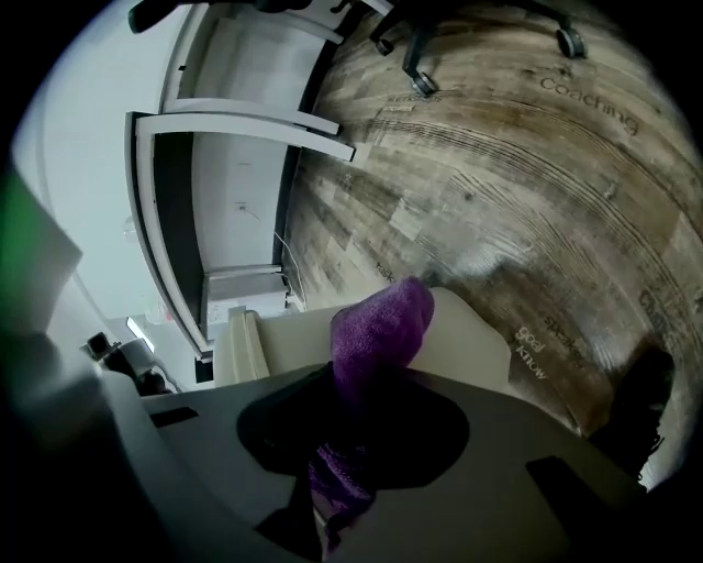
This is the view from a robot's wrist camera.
**Is the cloth seen at (380, 330) at a shallower depth than pixel (403, 273)?**
yes

**distance camera pixel (266, 285)
Answer in cm.**
141.5 cm

**Distance between the cloth seen at (380, 330) and pixel (341, 169) please
Answer in cm.**
72.7 cm

**how far away is pixel (287, 253) from the camera in this shot
Answer in cm.**
136.3 cm

